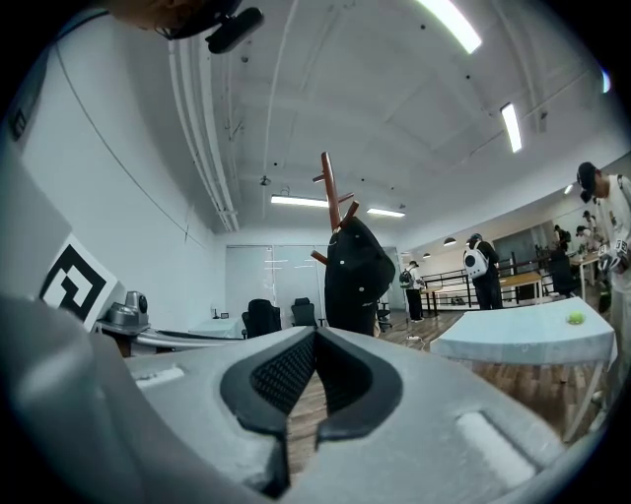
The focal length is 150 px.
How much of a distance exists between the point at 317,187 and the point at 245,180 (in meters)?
1.65

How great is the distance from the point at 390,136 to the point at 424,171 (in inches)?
62.16

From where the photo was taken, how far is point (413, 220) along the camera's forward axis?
4.28m

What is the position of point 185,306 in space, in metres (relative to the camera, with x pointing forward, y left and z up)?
(1.617, 1.826, -0.758)

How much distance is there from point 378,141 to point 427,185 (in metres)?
2.39

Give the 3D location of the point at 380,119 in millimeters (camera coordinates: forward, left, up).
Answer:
(1853, -1041, 2190)

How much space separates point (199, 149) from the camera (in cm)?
112.6

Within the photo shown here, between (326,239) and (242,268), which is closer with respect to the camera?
(242,268)

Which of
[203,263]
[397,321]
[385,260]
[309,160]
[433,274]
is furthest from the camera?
[433,274]

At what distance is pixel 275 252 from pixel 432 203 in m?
4.66

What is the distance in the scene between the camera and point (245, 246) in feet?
10.55

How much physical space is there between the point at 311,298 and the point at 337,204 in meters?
3.24

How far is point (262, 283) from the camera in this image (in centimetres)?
314.3

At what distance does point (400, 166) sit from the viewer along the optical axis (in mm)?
2913

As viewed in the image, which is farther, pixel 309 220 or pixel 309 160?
pixel 309 220

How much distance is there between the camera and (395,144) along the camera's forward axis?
2322mm

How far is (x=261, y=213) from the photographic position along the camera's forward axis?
339.9 centimetres

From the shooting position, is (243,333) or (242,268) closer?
(243,333)

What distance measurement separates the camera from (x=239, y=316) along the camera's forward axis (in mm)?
2823

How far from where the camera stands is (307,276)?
3.51 m

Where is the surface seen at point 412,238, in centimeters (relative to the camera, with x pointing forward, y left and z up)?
(429.8, -308.1, 44.4)

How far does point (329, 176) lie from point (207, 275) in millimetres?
3081

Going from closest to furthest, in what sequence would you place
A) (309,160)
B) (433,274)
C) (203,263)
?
(203,263)
(309,160)
(433,274)
